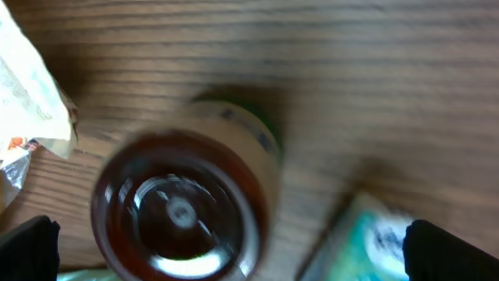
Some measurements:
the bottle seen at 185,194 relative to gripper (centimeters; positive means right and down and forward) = [-1.7, -0.1, +1.7]
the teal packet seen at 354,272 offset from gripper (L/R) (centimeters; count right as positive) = +5.5
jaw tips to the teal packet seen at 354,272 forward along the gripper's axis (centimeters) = 4.7
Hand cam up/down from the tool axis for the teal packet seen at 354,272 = down
